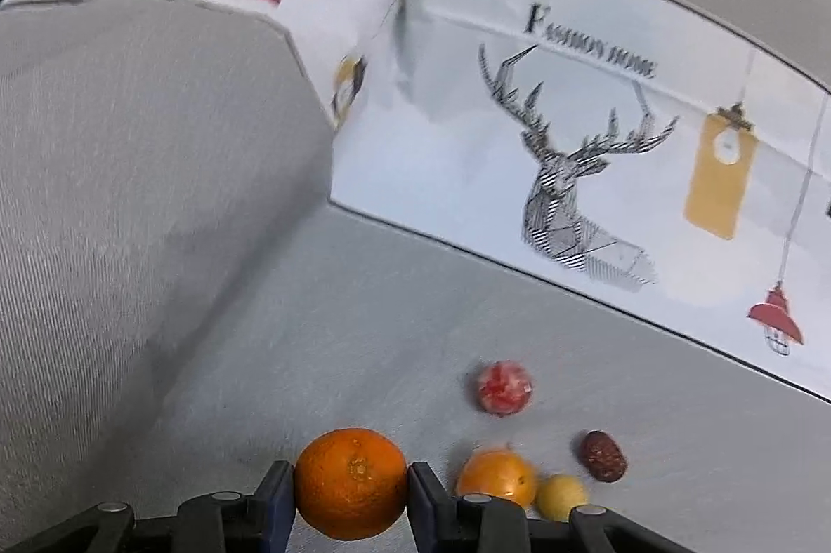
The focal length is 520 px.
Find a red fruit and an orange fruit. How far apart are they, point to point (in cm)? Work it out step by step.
Red fruit: at (504, 383), depth ≈ 28.4 cm
Orange fruit: at (352, 485), depth ≈ 14.1 cm
Offset in the image plane ≈ 8.6 cm
Depth offset = 28.4 − 14.1 = 14.3 cm
Straight-line distance = √(offset in the image plane² + depth offset²) = √(8.6² + 14.3²) = 16.7 cm
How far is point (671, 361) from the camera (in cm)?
34.2
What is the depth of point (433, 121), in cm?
43.2
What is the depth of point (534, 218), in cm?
40.2
